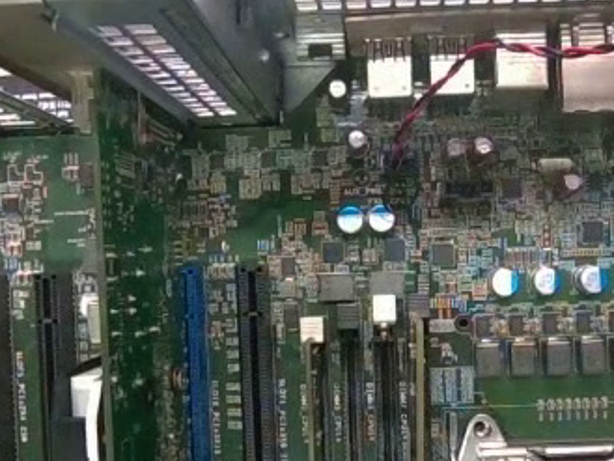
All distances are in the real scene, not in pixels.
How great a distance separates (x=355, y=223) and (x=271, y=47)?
0.06m

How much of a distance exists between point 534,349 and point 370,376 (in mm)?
50

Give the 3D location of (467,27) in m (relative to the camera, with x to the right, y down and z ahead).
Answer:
(0.043, -0.054, 0.199)

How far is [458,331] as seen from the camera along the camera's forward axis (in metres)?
0.22

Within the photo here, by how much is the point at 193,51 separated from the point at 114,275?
51 mm

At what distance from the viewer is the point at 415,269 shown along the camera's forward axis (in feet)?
0.74

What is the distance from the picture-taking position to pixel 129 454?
16.8 cm

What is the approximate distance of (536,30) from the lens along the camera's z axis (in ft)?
0.65

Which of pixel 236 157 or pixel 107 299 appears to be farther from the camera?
pixel 236 157

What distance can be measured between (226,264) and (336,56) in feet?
0.23

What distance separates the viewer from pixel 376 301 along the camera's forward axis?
8.10 inches

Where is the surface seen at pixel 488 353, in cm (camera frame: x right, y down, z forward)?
(5.4, 3.7, 21.5)

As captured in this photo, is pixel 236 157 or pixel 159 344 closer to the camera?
pixel 159 344

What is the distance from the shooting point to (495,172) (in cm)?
22.3

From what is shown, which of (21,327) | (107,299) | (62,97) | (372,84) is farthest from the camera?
(21,327)

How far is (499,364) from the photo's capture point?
214 mm

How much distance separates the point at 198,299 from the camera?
225 mm

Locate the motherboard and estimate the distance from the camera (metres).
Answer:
[566, 209], 0.220 metres
